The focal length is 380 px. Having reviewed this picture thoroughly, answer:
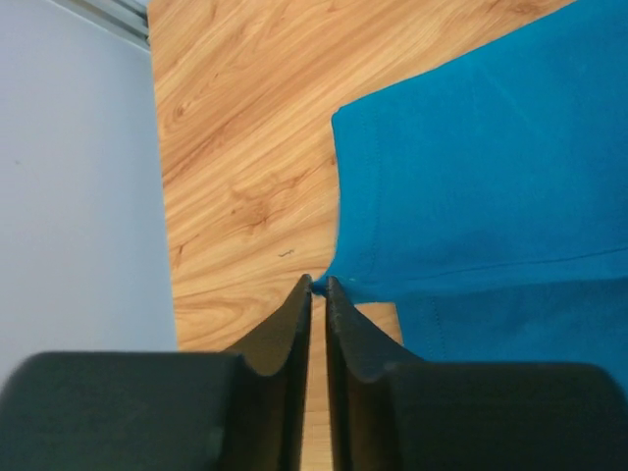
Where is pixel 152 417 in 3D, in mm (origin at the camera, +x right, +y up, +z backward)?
(-13, -14, -30)

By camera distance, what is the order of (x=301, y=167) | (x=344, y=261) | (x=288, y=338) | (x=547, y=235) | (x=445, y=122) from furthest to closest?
(x=301, y=167), (x=344, y=261), (x=445, y=122), (x=547, y=235), (x=288, y=338)

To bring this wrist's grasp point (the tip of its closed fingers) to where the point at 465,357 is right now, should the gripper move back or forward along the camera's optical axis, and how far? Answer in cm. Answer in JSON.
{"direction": "forward", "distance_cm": 2.2}

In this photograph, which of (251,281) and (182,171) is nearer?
(251,281)

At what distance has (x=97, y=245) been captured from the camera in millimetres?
333

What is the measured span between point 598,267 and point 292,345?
0.128 m

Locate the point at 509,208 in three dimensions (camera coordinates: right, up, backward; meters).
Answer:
(0.082, 0.013, -0.164)

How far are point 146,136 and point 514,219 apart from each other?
37.8 centimetres

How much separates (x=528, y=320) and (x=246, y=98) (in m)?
0.232

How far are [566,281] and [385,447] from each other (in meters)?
0.149

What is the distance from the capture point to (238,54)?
0.959ft

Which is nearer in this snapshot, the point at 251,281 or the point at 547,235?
the point at 547,235

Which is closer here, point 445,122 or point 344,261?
point 445,122

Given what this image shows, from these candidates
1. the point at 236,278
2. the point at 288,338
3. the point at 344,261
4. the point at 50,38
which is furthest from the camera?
the point at 50,38

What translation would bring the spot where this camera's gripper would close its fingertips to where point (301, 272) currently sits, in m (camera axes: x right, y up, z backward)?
(-0.010, 0.000, -0.083)

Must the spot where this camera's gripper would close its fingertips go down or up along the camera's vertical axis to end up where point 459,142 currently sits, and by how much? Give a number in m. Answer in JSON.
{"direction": "up", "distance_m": 0.065}

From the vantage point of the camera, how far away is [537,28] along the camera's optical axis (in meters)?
0.161

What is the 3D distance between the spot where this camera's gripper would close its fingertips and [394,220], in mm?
67

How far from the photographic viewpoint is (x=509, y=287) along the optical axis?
0.533 feet

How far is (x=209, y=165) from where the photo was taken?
29.9 cm

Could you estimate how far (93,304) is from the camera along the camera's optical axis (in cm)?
31.5

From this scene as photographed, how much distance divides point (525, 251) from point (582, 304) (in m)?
0.029

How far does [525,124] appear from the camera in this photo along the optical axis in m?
0.163

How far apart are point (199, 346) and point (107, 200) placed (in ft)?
0.566

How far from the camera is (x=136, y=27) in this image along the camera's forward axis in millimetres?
429

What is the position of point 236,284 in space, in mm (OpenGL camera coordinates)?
(-58, -32, -266)

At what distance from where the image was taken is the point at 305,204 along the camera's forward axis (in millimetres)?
236
